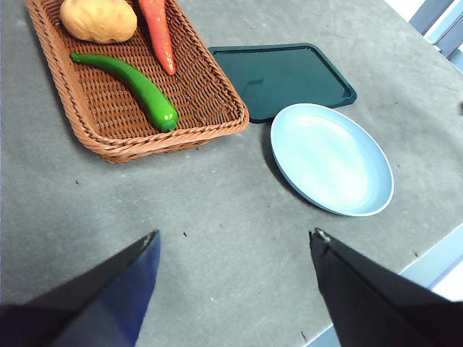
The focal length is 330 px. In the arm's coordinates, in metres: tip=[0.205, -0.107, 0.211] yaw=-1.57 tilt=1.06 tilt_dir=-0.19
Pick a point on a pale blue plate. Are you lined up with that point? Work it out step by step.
Pale blue plate: pixel (327, 157)
Where the gripper would land if lowered straight down: (162, 344)
Offset right in the image ≈ 0.212 m
Offset up in the image ≈ 0.269 m
Image right, in the arm's axes = (cos(yaw), sin(yaw)) = (cos(-1.57), sin(-1.57)) = (0.001, -1.000)
Image up, in the arm's axes = (-sin(yaw), cos(yaw)) = (1.000, 0.001)
Move = offset right × image right + offset up × image up = 0.212 × (0.001, -1.000) + 0.269 × (1.000, 0.001) = (0.269, -0.212) m
Goal = tip + move = (0.205, -0.107) + (0.269, -0.212) = (0.474, -0.319) m
Length of the move = √(0.269² + (-0.212)²) = 0.342 m
Lined up (within 0.02 m)? 0.342 ≥ 0.02, so no
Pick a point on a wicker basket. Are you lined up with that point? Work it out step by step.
Wicker basket: pixel (110, 124)
Where the gripper would land if lowered straight down: (162, 344)
Offset right in the image ≈ -0.094 m
Offset up in the image ≈ 0.220 m
Image right, in the arm's axes = (cos(yaw), sin(yaw)) = (cos(-1.57), sin(-1.57)) = (0.001, -1.000)
Image up, in the arm's axes = (-sin(yaw), cos(yaw)) = (1.000, 0.001)
Move = offset right × image right + offset up × image up = -0.094 × (0.001, -1.000) + 0.220 × (1.000, 0.001) = (0.220, 0.094) m
Goal = tip + move = (0.205, -0.107) + (0.220, 0.094) = (0.425, -0.013) m
Length of the move = √(0.220² + 0.094²) = 0.239 m
Lined up (within 0.02 m)? 0.239 ≥ 0.02, so no
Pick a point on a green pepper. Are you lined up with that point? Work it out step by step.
Green pepper: pixel (160, 111)
Where the gripper would land if lowered straight down: (162, 344)
Offset right in the image ≈ -0.042 m
Offset up in the image ≈ 0.229 m
Image right, in the arm's axes = (cos(yaw), sin(yaw)) = (cos(-1.57), sin(-1.57)) = (0.001, -1.000)
Image up, in the arm's axes = (-sin(yaw), cos(yaw)) = (1.000, 0.001)
Move = offset right × image right + offset up × image up = -0.042 × (0.001, -1.000) + 0.229 × (1.000, 0.001) = (0.229, 0.042) m
Goal = tip + move = (0.205, -0.107) + (0.229, 0.042) = (0.434, -0.065) m
Length of the move = √(0.229² + 0.042²) = 0.233 m
Lined up (within 0.02 m)? 0.233 ≥ 0.02, so no
